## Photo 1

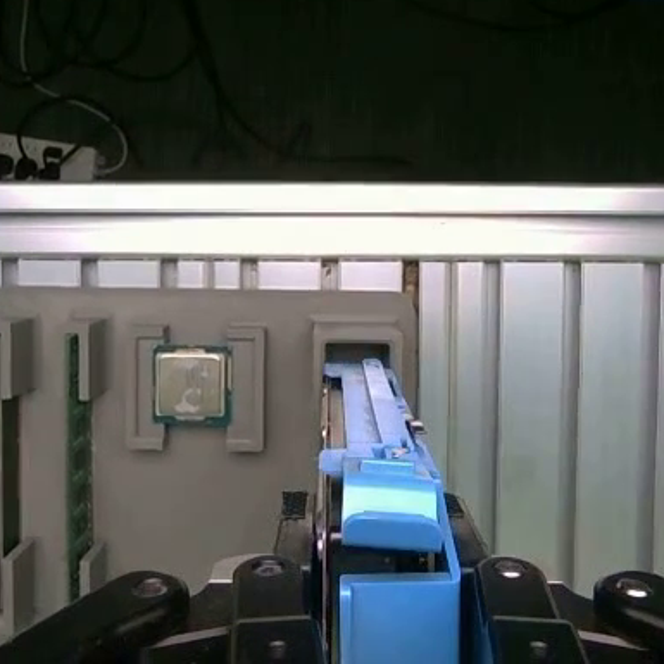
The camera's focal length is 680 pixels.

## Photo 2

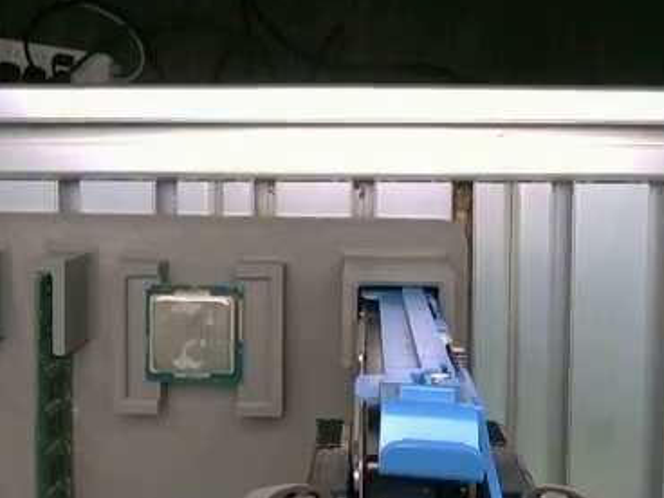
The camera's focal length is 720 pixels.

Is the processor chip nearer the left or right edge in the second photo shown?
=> left
